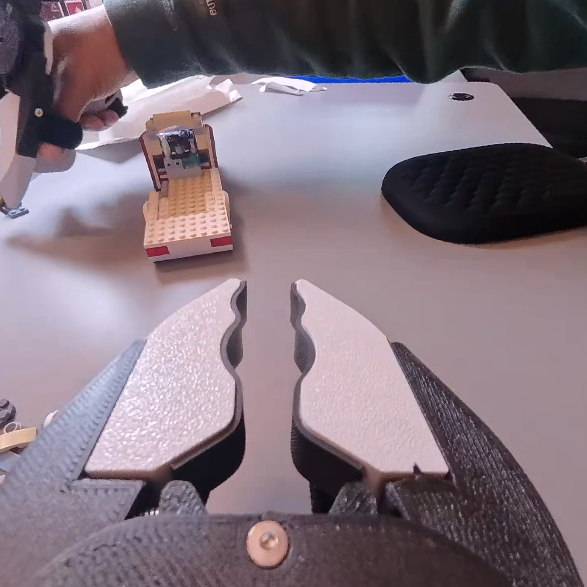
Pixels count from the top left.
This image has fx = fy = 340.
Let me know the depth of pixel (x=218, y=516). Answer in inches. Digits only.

2.0

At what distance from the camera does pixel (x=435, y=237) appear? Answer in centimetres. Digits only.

28.8

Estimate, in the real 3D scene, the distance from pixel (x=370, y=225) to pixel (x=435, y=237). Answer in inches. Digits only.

2.0

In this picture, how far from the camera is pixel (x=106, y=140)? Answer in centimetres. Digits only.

39.5

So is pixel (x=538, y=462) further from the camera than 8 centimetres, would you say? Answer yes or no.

yes

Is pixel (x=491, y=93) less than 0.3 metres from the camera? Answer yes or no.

no

